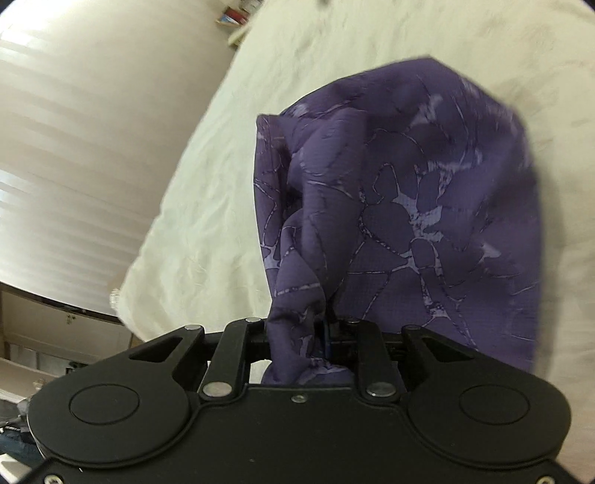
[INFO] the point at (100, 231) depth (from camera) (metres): 1.28
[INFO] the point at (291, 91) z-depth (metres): 0.45
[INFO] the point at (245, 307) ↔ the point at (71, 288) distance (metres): 1.59
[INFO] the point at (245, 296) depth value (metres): 0.37
